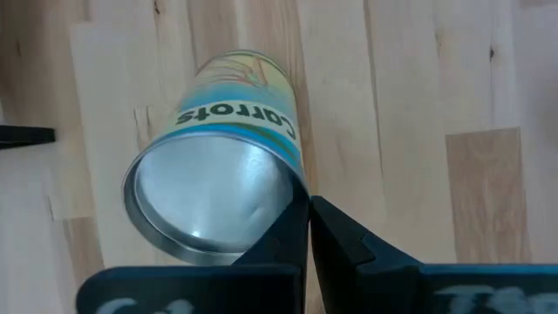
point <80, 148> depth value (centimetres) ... 22.2
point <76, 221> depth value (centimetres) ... 22.7
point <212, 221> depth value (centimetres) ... 12.1
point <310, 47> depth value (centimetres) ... 19.7
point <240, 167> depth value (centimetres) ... 11.4
